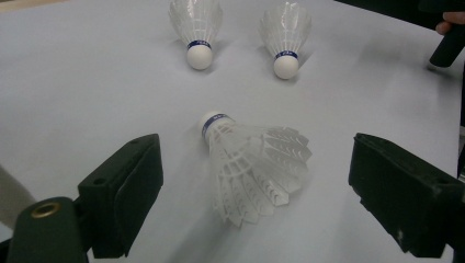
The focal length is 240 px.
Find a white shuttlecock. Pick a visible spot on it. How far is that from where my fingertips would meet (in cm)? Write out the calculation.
Where the fingertips would meet: pixel (254, 145), depth ≈ 11.2 cm
White shuttlecock: pixel (260, 156), depth ≈ 16.3 cm
Ahead = object depth - fingertip depth = 16.3 - 11.2 = 5.1 cm
Right of the fingertips ≈ 0.9 cm
Down from the fingertips ≈ 1.1 cm
Straight-line distance = √(ahead² + right² + down²) = √(5.1² + 0.9² + 1.1²) = 5.3 cm
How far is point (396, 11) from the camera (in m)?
0.485
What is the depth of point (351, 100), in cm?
24.6
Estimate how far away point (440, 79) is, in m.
0.300
